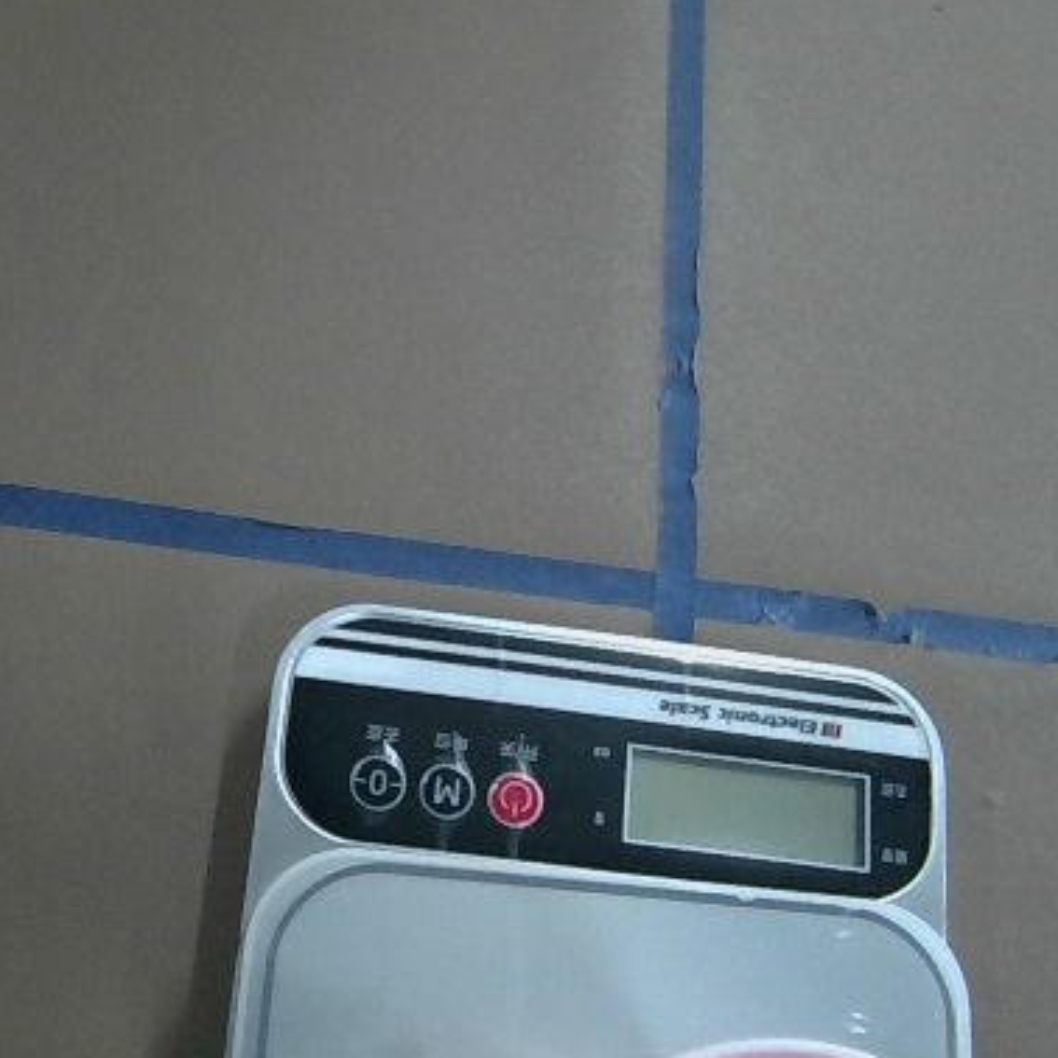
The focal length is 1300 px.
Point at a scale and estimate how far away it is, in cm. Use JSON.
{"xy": [558, 860], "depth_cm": 27.3}
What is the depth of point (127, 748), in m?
0.288
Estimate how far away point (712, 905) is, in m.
0.260
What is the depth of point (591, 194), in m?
0.338
